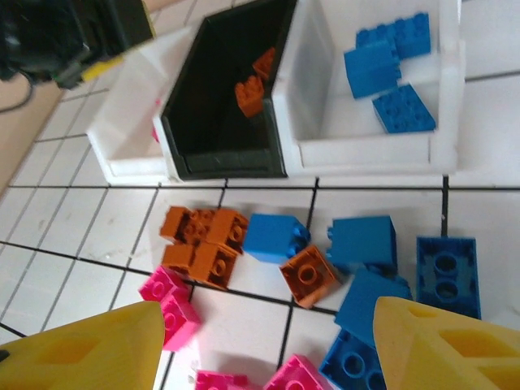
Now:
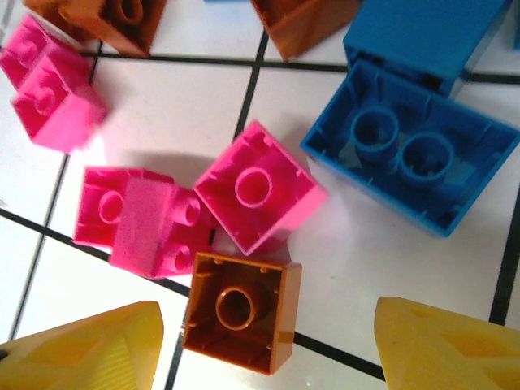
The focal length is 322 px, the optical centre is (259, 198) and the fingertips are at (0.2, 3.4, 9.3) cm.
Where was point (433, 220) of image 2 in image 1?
out of view
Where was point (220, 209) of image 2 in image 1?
out of view
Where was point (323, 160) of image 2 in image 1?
[331, 381]
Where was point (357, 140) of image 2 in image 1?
[346, 371]
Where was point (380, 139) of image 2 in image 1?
[357, 369]
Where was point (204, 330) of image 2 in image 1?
out of view
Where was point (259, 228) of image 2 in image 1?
out of view
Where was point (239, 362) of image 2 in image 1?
out of view
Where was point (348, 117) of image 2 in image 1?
[340, 354]
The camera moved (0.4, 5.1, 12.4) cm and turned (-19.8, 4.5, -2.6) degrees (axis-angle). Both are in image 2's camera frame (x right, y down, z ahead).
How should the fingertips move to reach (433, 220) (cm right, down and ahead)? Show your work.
In image 1: out of view, so can't triangulate
Depth ~ 9.2 cm
Right of the camera = (x - centre x) * depth / focal length = (433 - 259) * 9.2 / 322 = 5.0 cm
Down from the camera = (y - centre y) * depth / focal length = (220 - 198) * 9.2 / 322 = 0.6 cm
Offset = (right, down, depth) - fingertips = (5.0, 0.6, 9.2) - (0.2, 3.4, 9.3) = (4.8, -2.8, -0.1) cm
Between the fingers? no
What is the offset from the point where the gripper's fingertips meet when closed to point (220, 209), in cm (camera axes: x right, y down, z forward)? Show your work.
In image 1: out of view, so can't triangulate
Depth ~ 10.9 cm
Right of the camera = (x - centre x) * depth / focal length = (220 - 259) * 10.9 / 322 = -1.3 cm
Down from the camera = (y - centre y) * depth / focal length = (209 - 198) * 10.9 / 322 = 0.4 cm
Offset = (right, down, depth) - fingertips = (-1.3, 0.4, 10.9) - (0.2, 3.4, 9.3) = (-1.5, -3.0, 1.6) cm
Between the fingers? no
